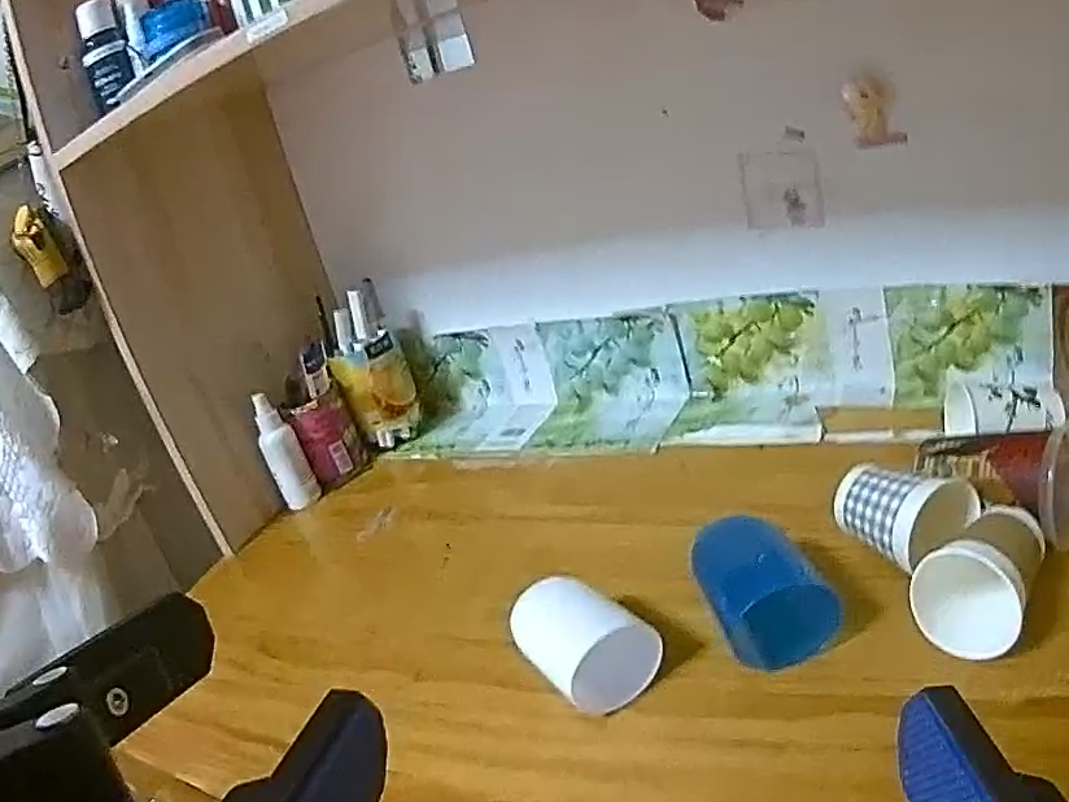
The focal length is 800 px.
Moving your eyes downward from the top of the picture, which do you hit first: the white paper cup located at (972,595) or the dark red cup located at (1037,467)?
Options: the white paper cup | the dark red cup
the dark red cup
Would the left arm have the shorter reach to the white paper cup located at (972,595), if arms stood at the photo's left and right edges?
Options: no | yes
no
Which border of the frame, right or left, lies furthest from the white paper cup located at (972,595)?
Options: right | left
left
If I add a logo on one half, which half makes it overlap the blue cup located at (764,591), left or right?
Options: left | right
right
